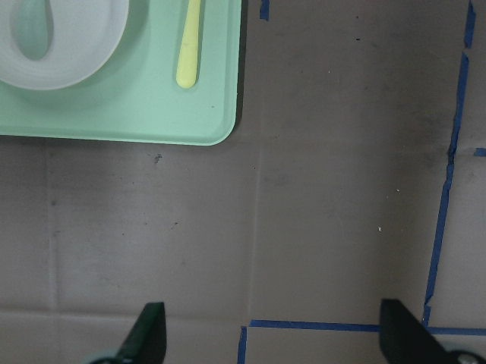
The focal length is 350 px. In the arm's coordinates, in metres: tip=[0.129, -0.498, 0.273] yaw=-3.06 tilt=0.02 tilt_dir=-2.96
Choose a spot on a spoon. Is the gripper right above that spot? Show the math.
Spoon: at (33, 19)
Going straight down, the gripper lands at: (251, 208)
Error right in the image ~ -0.234 m
Error up in the image ~ 0.220 m
Image right, in the arm's axes = (cos(yaw), sin(yaw)) = (cos(-3.06), sin(-3.06)) = (-0.997, -0.082)
Image up, in the arm's axes = (-sin(yaw), cos(yaw)) = (0.082, -0.997)
Move = error right * image right + error up * image up = -0.234 * (-0.997, -0.082) + 0.220 * (0.082, -0.997) = (0.251, -0.200) m
Target = tip + move = (0.129, -0.498) + (0.251, -0.200) = (0.380, -0.698) m
Distance to move = sqrt(0.251**2 + (-0.200)**2) = 0.321 m
Lined up (within 0.02 m)? 0.321 >= 0.02, so no
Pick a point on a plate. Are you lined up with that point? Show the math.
Plate: at (88, 26)
Going straight down, the gripper lands at: (251, 208)
Error right in the image ~ -0.174 m
Error up in the image ~ 0.210 m
Image right, in the arm's axes = (cos(yaw), sin(yaw)) = (cos(-3.06), sin(-3.06)) = (-0.997, -0.082)
Image up, in the arm's axes = (-sin(yaw), cos(yaw)) = (0.082, -0.997)
Move = error right * image right + error up * image up = -0.174 * (-0.997, -0.082) + 0.210 * (0.082, -0.997) = (0.191, -0.195) m
Target = tip + move = (0.129, -0.498) + (0.191, -0.195) = (0.320, -0.693) m
Distance to move = sqrt(0.191**2 + (-0.195)**2) = 0.273 m
Lined up (within 0.02 m)? 0.273 >= 0.02, so no
